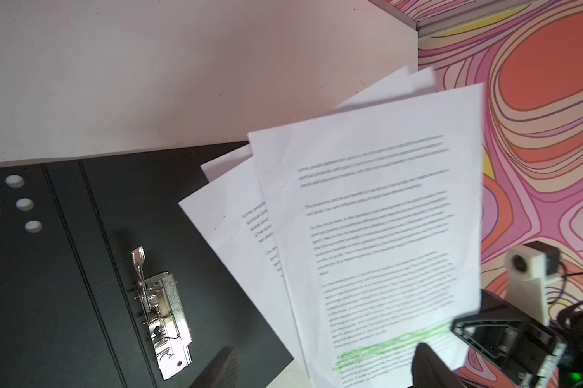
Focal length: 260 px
### Are my finger tips less than 100 millimetres off from the metal clip at column 157, row 296?
no

